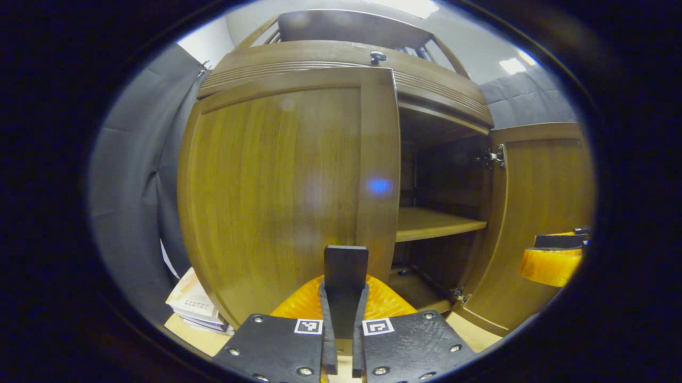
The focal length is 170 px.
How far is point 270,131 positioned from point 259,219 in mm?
110

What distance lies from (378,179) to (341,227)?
60 mm

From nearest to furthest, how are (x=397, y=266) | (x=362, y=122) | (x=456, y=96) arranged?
(x=362, y=122), (x=456, y=96), (x=397, y=266)

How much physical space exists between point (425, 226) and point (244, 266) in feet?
1.015

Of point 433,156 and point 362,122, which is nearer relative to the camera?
point 362,122

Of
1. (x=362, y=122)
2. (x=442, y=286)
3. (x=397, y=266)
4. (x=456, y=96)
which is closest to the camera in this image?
(x=362, y=122)

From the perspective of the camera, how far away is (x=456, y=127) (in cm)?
26.9

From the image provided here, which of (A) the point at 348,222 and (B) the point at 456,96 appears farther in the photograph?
(B) the point at 456,96

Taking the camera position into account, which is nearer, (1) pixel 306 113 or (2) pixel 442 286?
(1) pixel 306 113

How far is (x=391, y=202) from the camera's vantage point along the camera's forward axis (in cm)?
14.6

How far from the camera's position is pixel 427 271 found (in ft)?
1.615

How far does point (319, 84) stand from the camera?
14.8 centimetres

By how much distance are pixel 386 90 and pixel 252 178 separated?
0.592 feet

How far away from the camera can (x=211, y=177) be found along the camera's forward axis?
174 millimetres

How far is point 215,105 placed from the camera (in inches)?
6.26

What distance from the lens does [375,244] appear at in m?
0.147

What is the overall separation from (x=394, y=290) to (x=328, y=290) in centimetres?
47.1

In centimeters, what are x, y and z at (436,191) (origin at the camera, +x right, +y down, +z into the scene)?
(30.9, -0.9, 48.9)

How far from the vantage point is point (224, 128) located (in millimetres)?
168

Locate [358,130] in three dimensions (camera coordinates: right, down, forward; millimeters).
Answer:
(17, -68, 149)

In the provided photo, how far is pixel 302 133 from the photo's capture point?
157 millimetres

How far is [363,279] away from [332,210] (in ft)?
0.247

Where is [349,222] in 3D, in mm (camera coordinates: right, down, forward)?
(8, 30, 155)
